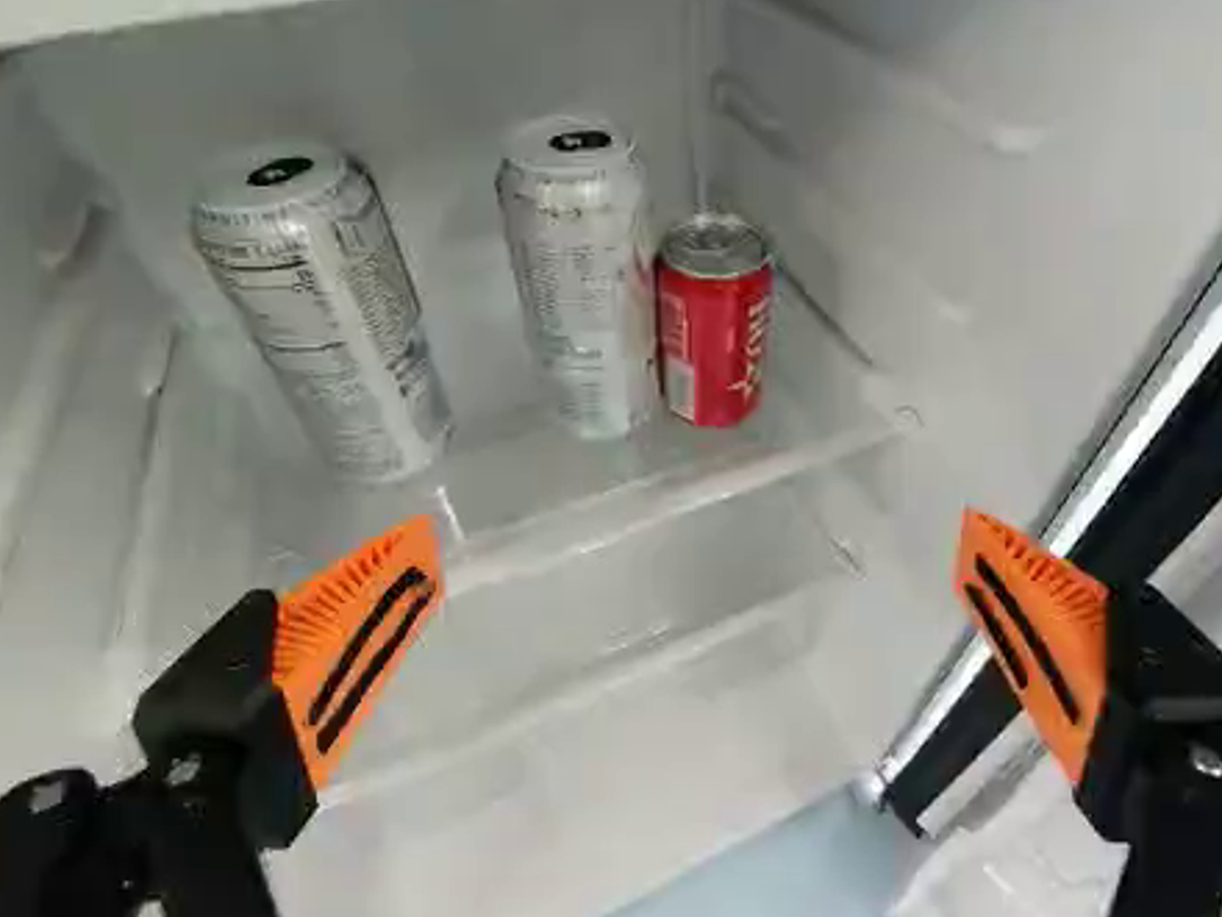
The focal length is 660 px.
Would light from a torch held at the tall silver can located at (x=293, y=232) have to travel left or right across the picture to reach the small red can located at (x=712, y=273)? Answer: right
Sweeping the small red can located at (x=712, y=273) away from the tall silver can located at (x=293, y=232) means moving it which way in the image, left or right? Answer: right
